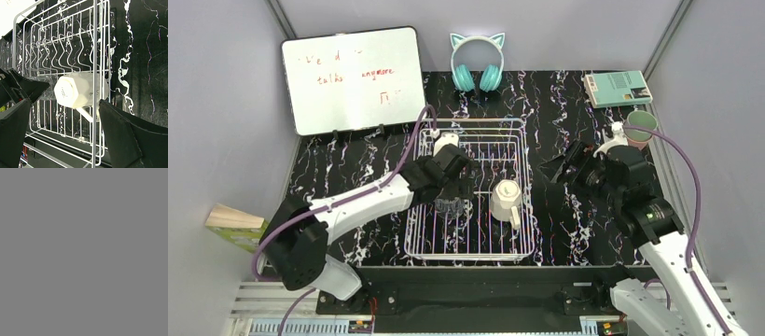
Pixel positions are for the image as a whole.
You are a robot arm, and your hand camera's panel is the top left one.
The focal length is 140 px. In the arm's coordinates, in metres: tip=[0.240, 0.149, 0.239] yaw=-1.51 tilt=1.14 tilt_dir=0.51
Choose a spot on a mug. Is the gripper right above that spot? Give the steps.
Mug: pixel (80, 90)
Spot straight below the gripper: (133, 98)
Error right in the picture ≈ -0.053 m
Error up in the picture ≈ 0.017 m
Picture right, in the arm's axes = (cos(yaw), sin(yaw)) = (cos(-1.51), sin(-1.51)) = (0.061, -0.998)
Picture up, in the arm's axes = (-sin(yaw), cos(yaw)) = (0.998, 0.061)
Move = error right × picture right + error up × picture up = -0.053 × (0.061, -0.998) + 0.017 × (0.998, 0.061) = (0.014, 0.054) m
New position = tip + move = (0.240, 0.149) + (0.014, 0.054) = (0.254, 0.203) m
Distance to move = √(0.014² + 0.054²) = 0.056 m
Lined up (within 0.02 m)? 0.056 ≥ 0.02, so no
